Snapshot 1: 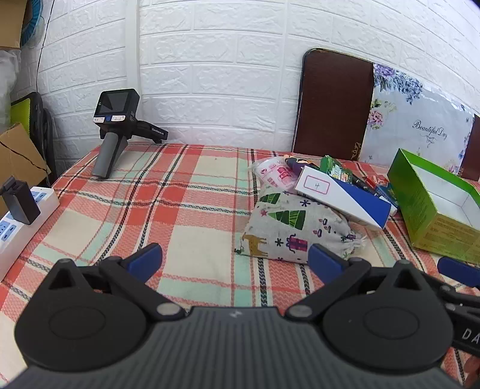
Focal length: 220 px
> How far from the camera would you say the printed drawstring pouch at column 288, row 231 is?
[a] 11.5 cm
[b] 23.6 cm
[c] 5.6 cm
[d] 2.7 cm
b
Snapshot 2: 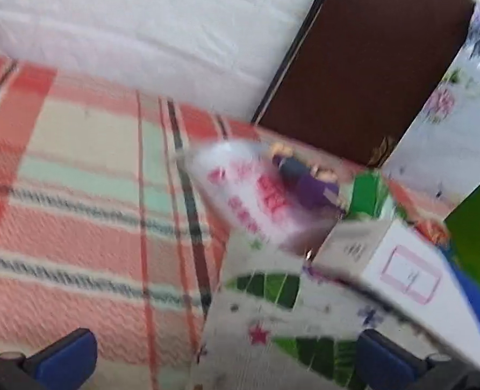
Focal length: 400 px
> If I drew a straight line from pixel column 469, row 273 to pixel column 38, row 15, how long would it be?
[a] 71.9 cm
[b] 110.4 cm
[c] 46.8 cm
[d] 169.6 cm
c
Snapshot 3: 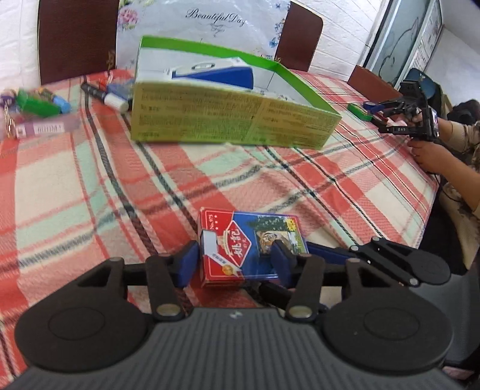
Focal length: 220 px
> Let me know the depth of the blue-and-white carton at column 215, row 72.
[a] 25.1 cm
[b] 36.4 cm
a
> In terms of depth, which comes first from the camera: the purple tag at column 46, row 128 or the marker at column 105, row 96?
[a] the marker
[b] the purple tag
b
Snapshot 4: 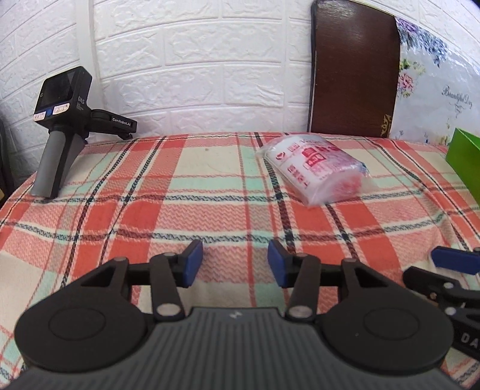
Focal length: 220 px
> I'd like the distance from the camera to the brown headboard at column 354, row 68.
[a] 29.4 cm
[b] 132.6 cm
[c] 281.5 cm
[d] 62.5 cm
a
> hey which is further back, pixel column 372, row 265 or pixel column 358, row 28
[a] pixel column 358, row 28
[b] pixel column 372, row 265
a
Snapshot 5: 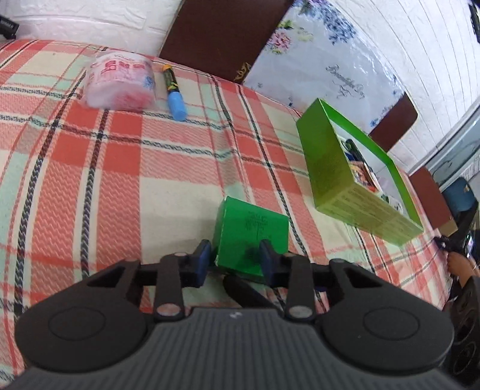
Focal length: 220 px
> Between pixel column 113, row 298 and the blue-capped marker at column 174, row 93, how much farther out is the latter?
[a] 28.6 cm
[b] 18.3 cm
b
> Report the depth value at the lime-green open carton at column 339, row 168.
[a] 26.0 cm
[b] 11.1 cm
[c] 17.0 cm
a
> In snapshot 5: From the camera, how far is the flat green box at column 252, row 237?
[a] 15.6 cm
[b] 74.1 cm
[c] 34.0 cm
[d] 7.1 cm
a
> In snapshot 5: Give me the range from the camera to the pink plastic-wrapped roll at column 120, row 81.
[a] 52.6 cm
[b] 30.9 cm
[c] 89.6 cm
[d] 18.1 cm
d
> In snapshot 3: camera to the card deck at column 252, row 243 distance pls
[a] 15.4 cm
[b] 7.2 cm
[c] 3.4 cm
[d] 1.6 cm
a
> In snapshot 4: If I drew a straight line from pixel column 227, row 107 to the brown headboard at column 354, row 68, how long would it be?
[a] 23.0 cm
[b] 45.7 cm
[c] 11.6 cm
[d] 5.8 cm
a
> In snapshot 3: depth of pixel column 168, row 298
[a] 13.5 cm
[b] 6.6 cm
b
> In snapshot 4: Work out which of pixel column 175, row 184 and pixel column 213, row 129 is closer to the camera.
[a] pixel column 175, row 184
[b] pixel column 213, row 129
a
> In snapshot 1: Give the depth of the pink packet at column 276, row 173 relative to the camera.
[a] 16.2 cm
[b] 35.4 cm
b
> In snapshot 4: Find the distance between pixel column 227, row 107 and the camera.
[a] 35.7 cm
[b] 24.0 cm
a
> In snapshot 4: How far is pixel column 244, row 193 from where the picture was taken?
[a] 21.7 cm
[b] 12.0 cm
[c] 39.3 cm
a
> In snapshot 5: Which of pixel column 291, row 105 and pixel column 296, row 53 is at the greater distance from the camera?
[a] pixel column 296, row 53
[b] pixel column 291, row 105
b
